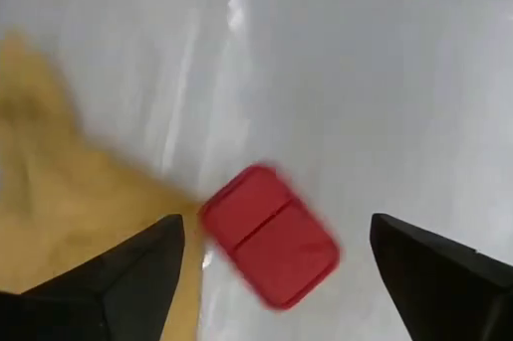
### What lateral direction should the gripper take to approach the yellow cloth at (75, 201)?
Left.

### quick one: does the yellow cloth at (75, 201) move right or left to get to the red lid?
Right.

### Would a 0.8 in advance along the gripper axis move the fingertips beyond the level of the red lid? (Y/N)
N.

